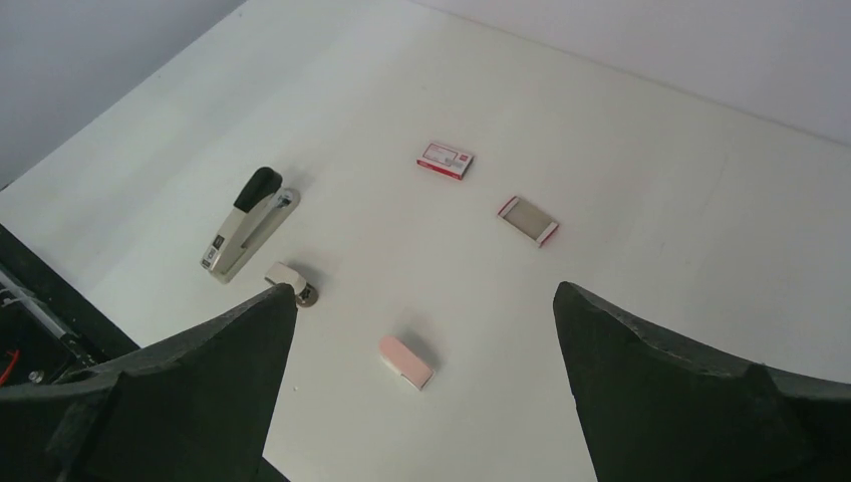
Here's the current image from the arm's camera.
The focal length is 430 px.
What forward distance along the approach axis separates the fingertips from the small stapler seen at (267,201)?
about 0.297 metres
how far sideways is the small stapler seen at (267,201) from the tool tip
0.198 metres to the left
